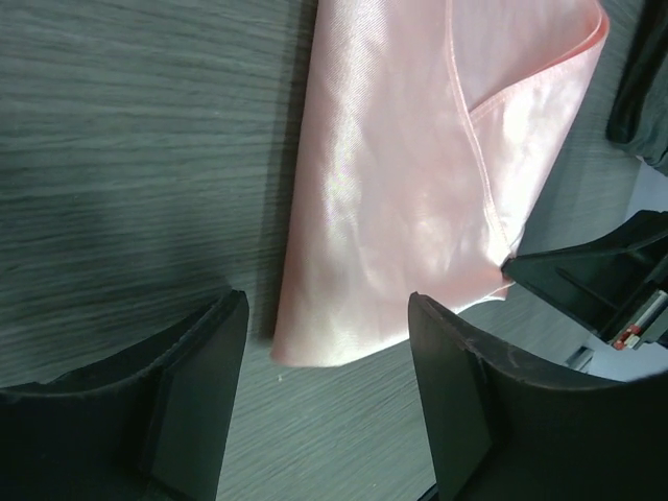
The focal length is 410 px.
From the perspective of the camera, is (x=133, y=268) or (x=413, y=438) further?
(x=413, y=438)

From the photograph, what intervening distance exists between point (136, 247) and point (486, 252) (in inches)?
8.84

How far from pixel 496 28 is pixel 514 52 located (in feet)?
0.079

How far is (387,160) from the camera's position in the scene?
186mm

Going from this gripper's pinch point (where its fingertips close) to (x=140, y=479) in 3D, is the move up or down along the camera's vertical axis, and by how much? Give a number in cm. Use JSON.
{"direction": "down", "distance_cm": 2.2}

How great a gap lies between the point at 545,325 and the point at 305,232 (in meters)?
0.398

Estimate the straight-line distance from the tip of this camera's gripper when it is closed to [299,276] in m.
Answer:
0.021

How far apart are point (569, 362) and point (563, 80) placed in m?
0.481

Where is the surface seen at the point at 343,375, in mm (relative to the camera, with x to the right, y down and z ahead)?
(5, 64, 216)

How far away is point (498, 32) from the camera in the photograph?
224mm

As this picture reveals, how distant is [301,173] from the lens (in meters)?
0.157

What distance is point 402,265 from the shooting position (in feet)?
0.697

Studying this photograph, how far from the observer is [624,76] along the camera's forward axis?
1.338 ft

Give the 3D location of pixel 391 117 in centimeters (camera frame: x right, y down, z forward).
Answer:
(2.5, -6.0, 18.0)

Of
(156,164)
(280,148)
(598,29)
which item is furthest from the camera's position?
(598,29)

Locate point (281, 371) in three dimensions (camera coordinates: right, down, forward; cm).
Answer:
(-2.4, 5.2, 18.2)

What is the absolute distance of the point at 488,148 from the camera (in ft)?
0.801

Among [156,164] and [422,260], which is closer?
[156,164]

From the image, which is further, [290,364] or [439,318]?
[290,364]

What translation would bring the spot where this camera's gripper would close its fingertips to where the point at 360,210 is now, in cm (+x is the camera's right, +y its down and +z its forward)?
(1.5, -3.7, 3.0)

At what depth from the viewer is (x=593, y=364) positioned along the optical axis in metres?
0.701

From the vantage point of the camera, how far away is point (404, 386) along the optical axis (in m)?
0.265

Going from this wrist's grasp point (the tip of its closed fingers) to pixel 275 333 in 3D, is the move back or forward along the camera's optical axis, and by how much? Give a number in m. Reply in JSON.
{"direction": "forward", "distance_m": 0.021}

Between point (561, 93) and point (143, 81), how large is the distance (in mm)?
252

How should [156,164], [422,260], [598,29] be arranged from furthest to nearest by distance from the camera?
[598,29]
[422,260]
[156,164]

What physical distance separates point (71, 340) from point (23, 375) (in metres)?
0.014

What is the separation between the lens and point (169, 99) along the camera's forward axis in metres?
0.119
